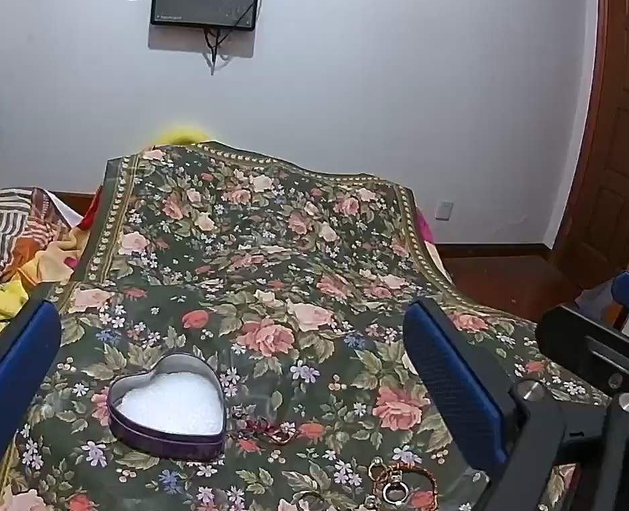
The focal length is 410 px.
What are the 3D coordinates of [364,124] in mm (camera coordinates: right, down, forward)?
(221, -538, 1662)

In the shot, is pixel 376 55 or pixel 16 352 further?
pixel 376 55

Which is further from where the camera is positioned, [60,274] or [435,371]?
[60,274]

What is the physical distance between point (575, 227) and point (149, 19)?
2.277 m

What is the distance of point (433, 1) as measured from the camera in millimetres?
1469

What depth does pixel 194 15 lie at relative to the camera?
1234 mm

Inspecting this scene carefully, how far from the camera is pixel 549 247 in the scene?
2.213 meters

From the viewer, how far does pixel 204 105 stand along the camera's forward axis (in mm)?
1472

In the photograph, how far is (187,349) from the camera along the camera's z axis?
1.285 feet

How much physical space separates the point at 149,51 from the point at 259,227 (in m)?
1.015

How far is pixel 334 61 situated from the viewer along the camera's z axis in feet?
4.943

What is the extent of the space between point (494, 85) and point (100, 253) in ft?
6.007

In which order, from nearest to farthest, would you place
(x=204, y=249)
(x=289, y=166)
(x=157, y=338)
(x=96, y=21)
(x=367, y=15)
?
(x=157, y=338) → (x=204, y=249) → (x=289, y=166) → (x=96, y=21) → (x=367, y=15)

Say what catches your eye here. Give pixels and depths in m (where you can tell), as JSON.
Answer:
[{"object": "open heart-shaped purple tin", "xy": [167, 408], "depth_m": 0.305}, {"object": "small red-cord trinket", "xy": [263, 430]}, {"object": "ring", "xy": [308, 501]}, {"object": "floral cloth", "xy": [263, 262], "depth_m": 0.635}]

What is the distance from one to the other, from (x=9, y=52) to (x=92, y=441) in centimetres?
163.6

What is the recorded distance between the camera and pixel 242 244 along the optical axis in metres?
0.742

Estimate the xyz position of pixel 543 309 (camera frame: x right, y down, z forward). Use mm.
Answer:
(1116, 299, 1764)

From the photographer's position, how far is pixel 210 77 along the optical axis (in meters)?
1.427
